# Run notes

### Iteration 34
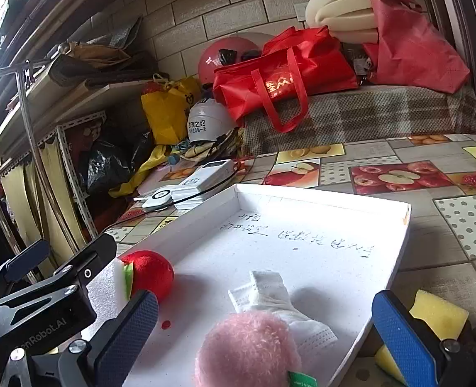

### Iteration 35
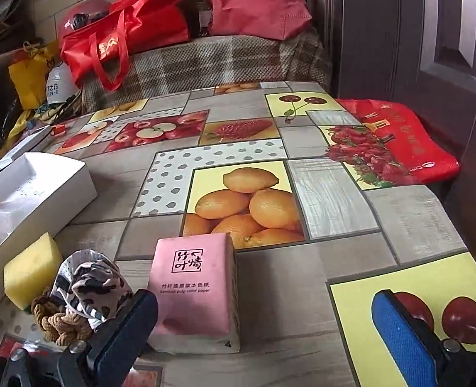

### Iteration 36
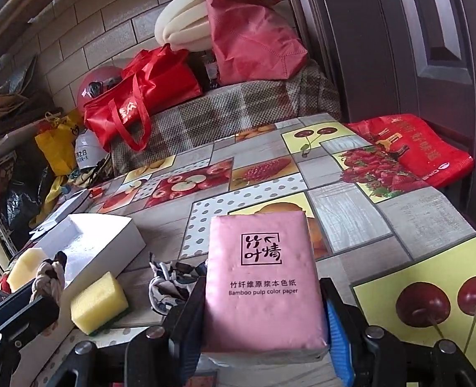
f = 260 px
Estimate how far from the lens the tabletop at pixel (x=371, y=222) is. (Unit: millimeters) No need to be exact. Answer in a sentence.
Its depth is about 211 millimetres.
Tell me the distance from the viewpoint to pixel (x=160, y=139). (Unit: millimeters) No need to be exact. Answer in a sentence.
Pixel (x=160, y=139) sits about 763 millimetres away.
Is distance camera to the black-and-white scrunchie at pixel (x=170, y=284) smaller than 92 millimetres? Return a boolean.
False
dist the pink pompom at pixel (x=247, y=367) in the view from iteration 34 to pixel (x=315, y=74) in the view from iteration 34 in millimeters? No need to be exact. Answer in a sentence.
My estimate is 672 millimetres.
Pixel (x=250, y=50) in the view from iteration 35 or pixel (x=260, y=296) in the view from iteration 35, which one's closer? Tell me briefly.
Pixel (x=260, y=296) in the view from iteration 35, it seems.
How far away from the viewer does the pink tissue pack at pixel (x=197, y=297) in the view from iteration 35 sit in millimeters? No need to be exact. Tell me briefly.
About 122 millimetres.
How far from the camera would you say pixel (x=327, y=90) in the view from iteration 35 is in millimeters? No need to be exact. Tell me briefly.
Close to 632 millimetres.
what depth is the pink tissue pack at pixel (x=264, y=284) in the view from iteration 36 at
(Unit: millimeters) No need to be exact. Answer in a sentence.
That's 98 millimetres.
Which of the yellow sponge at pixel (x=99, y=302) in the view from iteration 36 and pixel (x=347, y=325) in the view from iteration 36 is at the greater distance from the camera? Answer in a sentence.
I think the yellow sponge at pixel (x=99, y=302) in the view from iteration 36.
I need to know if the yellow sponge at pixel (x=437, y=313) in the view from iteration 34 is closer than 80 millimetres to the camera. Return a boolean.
False
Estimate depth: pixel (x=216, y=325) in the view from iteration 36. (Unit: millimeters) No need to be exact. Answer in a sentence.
That's 89 millimetres.
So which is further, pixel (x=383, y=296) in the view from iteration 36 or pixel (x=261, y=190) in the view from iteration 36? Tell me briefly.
Pixel (x=261, y=190) in the view from iteration 36.
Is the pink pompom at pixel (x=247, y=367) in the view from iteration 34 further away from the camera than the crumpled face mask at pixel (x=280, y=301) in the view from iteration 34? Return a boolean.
False
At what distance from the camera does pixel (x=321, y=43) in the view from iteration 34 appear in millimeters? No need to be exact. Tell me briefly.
588 millimetres from the camera.
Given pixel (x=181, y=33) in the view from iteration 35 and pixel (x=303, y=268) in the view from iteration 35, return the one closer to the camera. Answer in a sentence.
Pixel (x=303, y=268) in the view from iteration 35 is nearer the lens.
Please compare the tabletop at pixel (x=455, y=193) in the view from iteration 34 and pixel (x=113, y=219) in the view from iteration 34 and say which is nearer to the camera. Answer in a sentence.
It's the tabletop at pixel (x=455, y=193) in the view from iteration 34.
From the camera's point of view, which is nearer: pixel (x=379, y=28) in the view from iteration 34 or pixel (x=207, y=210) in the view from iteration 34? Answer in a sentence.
It looks like pixel (x=207, y=210) in the view from iteration 34 is nearer.
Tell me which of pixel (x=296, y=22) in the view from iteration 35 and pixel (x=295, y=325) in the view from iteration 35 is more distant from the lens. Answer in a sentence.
Pixel (x=296, y=22) in the view from iteration 35 is farther.
